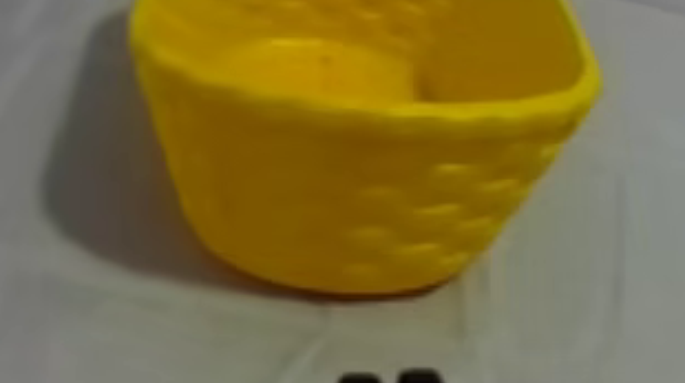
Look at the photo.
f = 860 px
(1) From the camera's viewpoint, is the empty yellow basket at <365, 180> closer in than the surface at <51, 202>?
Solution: yes
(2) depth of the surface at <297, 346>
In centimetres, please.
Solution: 35.7
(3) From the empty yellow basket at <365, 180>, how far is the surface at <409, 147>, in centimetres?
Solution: 2.2
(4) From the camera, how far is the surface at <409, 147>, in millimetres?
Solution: 300
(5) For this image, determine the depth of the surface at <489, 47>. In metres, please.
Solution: 0.457
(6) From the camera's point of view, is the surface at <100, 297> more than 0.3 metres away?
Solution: yes
